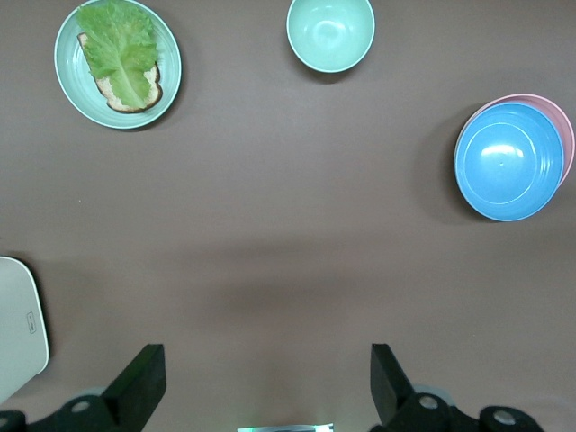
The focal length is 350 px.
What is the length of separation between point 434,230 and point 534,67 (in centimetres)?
32.3

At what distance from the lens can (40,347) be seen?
0.62m

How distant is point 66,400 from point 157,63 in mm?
661

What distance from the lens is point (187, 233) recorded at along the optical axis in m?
0.63

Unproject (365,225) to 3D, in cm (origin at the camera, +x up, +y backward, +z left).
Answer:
(-1.0, -63.2, -13.6)

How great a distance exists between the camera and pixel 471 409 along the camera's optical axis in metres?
0.70

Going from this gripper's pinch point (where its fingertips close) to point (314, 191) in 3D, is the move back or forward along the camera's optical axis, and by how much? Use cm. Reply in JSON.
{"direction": "forward", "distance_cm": 45.5}

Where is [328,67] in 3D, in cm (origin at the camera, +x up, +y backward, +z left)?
(24.6, -56.4, -6.2)

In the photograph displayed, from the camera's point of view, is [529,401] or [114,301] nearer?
[114,301]

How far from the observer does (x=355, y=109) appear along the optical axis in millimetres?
597

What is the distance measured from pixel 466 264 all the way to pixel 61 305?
762 millimetres

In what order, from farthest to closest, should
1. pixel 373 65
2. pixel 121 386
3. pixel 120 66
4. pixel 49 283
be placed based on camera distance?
pixel 49 283, pixel 373 65, pixel 120 66, pixel 121 386

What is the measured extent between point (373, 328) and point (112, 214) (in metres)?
0.53

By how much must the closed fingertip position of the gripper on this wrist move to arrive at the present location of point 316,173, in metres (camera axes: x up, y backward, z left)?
(0.144, -0.450, -0.055)

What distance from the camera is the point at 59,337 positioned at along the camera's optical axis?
657 mm

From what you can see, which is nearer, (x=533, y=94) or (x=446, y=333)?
(x=533, y=94)

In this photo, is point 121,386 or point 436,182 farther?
point 436,182

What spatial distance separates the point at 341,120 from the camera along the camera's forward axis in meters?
0.60

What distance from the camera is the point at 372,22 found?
52.9 cm

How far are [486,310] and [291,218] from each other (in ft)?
1.37

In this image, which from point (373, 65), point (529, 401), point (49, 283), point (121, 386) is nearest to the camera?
point (121, 386)

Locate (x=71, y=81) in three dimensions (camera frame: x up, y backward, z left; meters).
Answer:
(0.226, -0.563, 0.357)

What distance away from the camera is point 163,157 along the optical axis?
60.4 cm

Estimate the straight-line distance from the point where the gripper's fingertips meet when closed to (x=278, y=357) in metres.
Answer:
0.55

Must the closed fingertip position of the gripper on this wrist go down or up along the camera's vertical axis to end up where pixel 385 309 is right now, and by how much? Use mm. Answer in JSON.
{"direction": "down", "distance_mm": 107}

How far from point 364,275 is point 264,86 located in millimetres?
380

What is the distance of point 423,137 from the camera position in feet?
1.99
